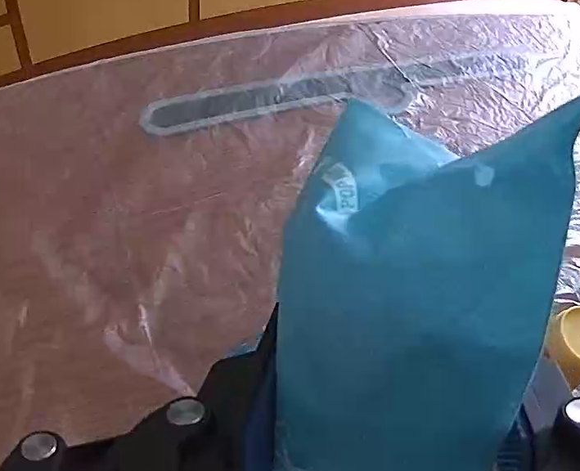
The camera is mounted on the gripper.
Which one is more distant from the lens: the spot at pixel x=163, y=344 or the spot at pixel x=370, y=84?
The spot at pixel x=370, y=84, I'd say.

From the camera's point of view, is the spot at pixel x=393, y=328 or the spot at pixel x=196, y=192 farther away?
The spot at pixel x=196, y=192 lies farther out.

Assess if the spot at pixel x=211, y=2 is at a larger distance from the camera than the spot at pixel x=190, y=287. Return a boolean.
true

